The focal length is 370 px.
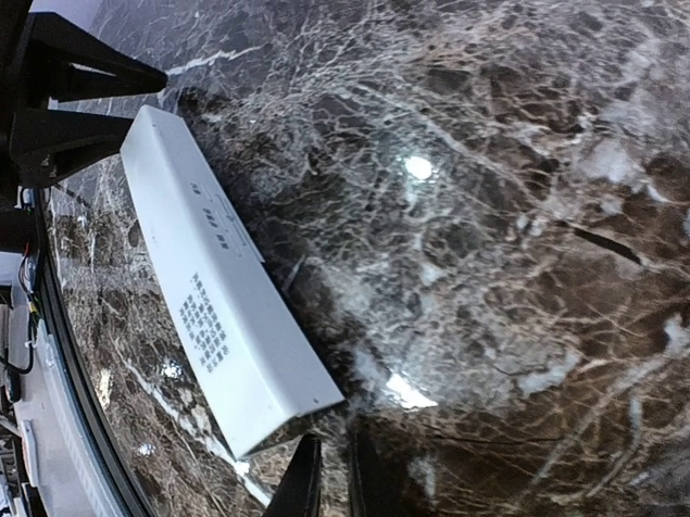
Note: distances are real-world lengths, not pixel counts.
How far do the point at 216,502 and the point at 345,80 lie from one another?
0.172 m

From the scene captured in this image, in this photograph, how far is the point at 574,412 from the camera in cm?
6.7

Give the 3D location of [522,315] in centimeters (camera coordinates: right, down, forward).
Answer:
(4.0, 1.3, 7.7)

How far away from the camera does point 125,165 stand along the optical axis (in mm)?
145

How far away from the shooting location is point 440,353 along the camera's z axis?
3.43 inches

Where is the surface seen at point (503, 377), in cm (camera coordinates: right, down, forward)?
(3.7, 2.7, 7.8)

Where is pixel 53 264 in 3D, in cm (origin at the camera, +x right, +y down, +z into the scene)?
(-30.3, 0.6, 30.6)

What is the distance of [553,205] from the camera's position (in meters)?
0.075

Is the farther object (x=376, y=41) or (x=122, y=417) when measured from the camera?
(x=122, y=417)

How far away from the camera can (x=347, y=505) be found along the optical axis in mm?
96

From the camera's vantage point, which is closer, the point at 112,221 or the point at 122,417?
the point at 122,417

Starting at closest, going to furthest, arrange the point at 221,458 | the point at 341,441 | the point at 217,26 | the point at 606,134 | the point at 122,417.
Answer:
the point at 606,134, the point at 341,441, the point at 221,458, the point at 217,26, the point at 122,417

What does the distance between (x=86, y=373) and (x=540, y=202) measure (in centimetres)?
30.0

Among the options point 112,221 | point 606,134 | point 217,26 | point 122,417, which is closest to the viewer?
point 606,134

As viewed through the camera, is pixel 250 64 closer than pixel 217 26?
Yes

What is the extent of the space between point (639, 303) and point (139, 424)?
222 mm

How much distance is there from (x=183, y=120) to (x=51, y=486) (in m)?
0.535

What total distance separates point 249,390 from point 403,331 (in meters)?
0.041

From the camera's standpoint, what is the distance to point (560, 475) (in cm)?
6.6

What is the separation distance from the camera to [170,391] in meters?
0.152

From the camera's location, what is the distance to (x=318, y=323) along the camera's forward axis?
10.8cm

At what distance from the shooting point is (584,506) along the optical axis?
0.061 meters

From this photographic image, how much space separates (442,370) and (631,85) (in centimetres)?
8.5
